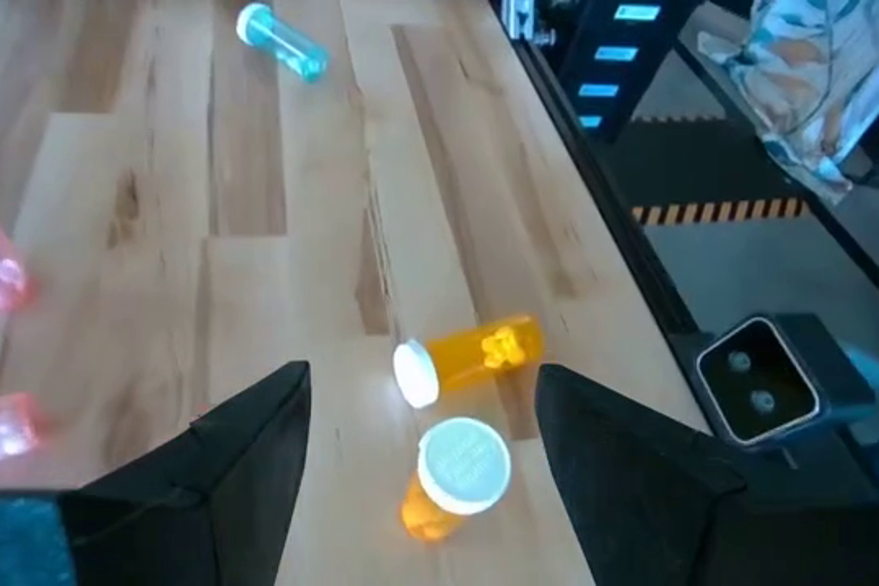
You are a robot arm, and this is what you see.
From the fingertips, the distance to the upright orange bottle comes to 5.4 centimetres.
